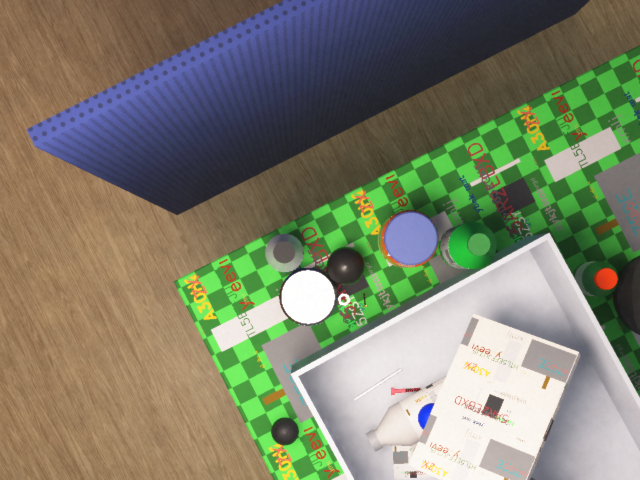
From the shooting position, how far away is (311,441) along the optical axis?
6.177 ft

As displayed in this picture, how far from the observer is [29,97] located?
2.807 m

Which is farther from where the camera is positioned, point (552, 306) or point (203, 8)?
point (203, 8)

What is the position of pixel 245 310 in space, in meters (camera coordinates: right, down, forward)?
(-0.111, 0.105, 1.886)

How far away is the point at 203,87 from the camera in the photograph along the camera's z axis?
144.3cm

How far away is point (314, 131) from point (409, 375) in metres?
0.766

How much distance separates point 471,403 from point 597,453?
263 mm

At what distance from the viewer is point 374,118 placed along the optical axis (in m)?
2.818

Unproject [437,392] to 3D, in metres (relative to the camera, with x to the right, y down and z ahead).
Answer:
(0.169, 0.220, 1.828)

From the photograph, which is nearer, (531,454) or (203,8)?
(531,454)

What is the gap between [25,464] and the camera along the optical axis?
2785 mm

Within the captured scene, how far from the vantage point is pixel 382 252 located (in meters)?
1.845

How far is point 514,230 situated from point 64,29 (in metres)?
1.333

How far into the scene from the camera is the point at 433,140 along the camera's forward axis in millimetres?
2819

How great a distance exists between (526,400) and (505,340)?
90 mm

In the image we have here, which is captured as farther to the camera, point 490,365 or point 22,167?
point 22,167

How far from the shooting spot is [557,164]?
1900mm

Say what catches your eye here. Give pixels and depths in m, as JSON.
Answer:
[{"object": "bottle", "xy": [596, 278], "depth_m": 1.787}]
